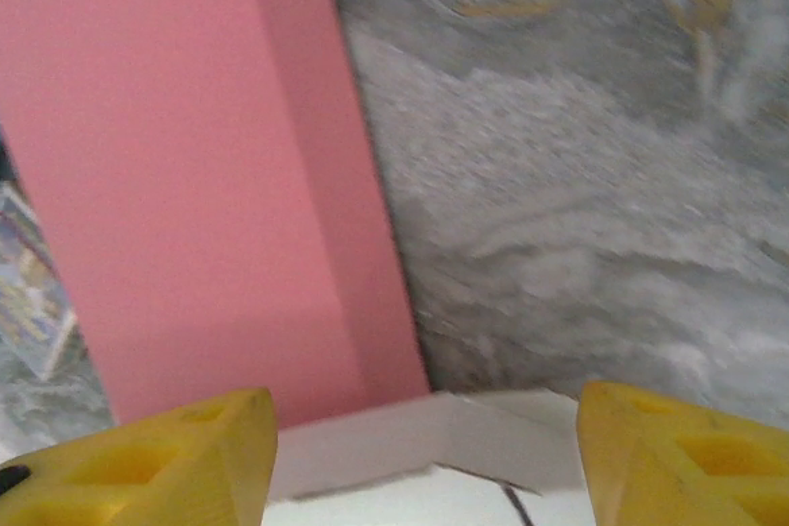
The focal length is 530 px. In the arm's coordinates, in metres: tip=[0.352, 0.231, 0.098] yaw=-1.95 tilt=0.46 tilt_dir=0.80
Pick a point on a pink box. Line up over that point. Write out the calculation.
Pink box: at (171, 88)
Where the gripper would land: (533, 260)
Gap right in the picture ≈ -0.104 m
Gap up in the picture ≈ 0.054 m
Picture right, in the arm's axes = (cos(yaw), sin(yaw)) = (cos(-1.95), sin(-1.95)) = (-0.370, -0.929)
Picture up, in the arm's axes = (-sin(yaw), cos(yaw)) = (0.929, -0.370)
Move = gap right * picture right + gap up * picture up = -0.104 * (-0.370, -0.929) + 0.054 * (0.929, -0.370) = (0.089, 0.077) m
Target = tip + move = (0.352, 0.231) + (0.089, 0.077) = (0.441, 0.308) m
Distance to move = sqrt(0.089^2 + 0.077^2) = 0.118 m
Lined up already (within 0.02 m)? 0.118 >= 0.02, so no
